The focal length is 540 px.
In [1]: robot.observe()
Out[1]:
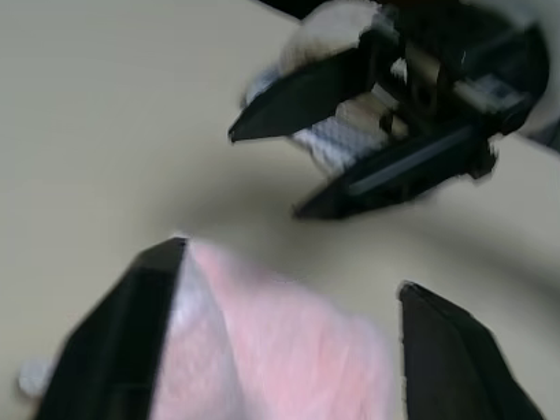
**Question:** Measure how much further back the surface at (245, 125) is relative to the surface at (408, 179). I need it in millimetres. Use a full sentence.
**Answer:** Relative to the camera, the surface at (245, 125) is deeper than the surface at (408, 179) by 34 mm.

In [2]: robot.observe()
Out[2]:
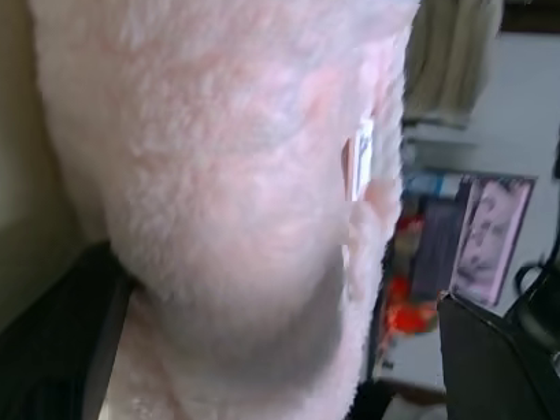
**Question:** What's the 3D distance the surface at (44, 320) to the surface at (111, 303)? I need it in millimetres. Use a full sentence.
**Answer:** Measured point to point, the surface at (44, 320) and the surface at (111, 303) are 12 mm apart.

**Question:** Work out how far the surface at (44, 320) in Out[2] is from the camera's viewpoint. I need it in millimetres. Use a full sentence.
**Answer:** Along the camera's viewing axis, the surface at (44, 320) in Out[2] is 90 mm out.

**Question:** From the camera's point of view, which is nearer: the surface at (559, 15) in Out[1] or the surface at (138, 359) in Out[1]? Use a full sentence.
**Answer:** Between the surface at (559, 15) in Out[1] and the surface at (138, 359) in Out[1], the lens is nearest to the surface at (138, 359) in Out[1].

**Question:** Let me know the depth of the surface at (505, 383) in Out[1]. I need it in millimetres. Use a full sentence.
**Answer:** The depth of the surface at (505, 383) in Out[1] is 88 mm.

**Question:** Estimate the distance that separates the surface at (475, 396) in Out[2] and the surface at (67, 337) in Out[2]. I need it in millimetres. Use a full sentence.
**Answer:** The distance from the surface at (475, 396) in Out[2] to the surface at (67, 337) in Out[2] is 73 mm.

